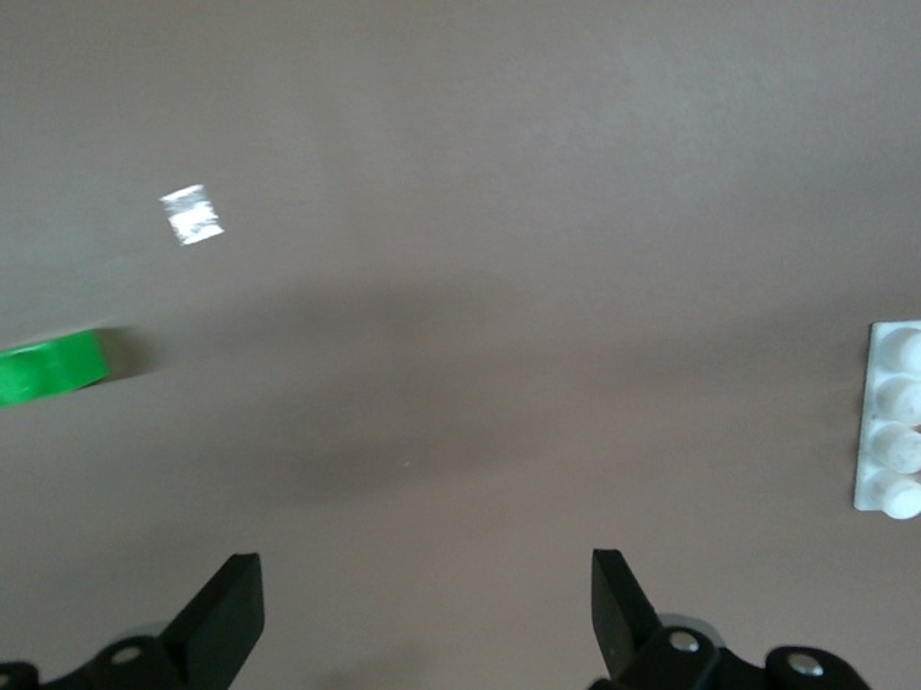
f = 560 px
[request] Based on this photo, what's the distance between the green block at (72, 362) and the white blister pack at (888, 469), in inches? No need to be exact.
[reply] 20 inches
